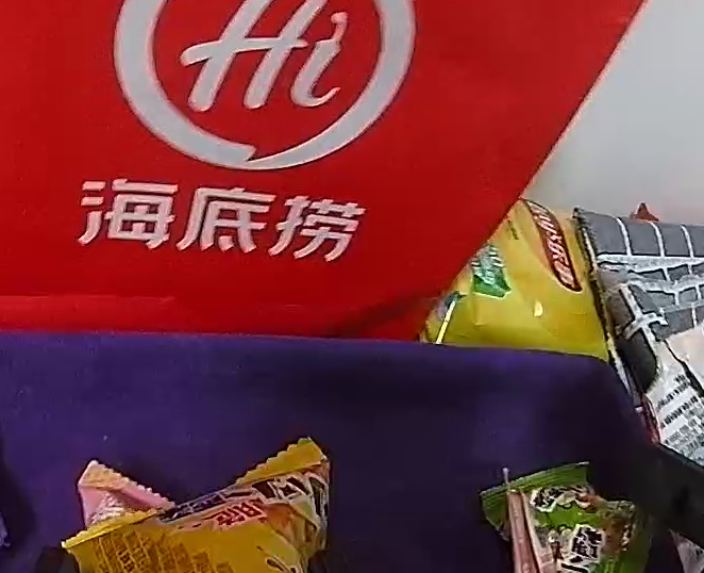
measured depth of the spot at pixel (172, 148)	18.7 cm
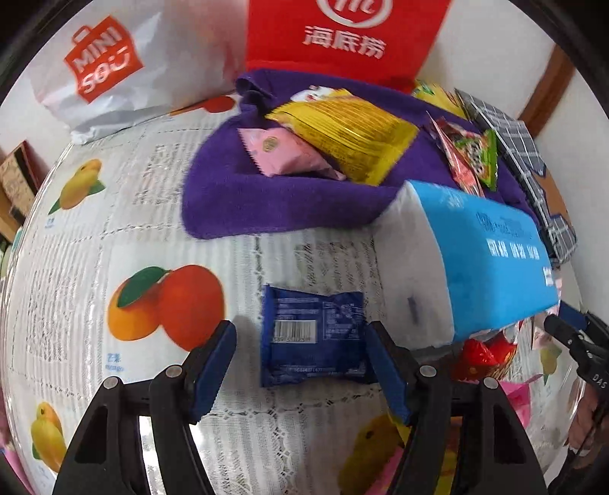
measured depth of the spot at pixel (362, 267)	14.7 cm
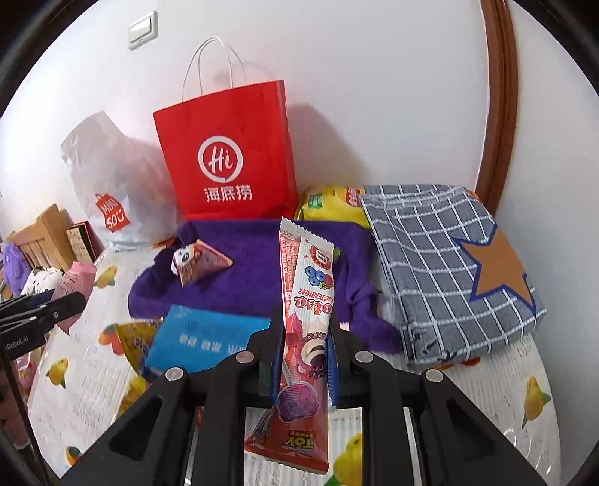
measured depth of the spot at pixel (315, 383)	8.7 cm
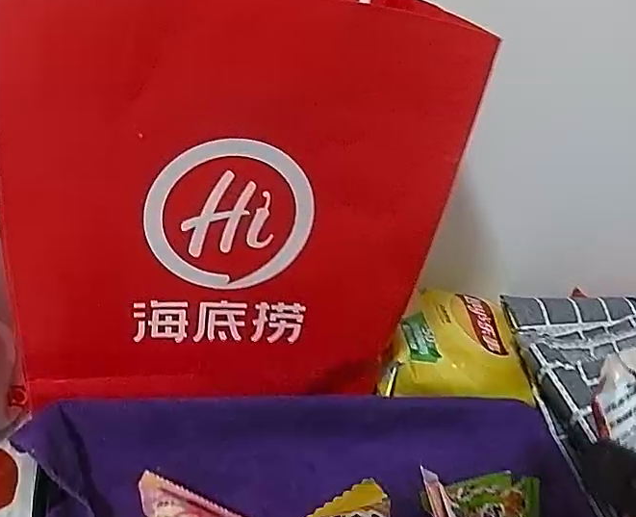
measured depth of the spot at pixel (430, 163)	29.7 cm
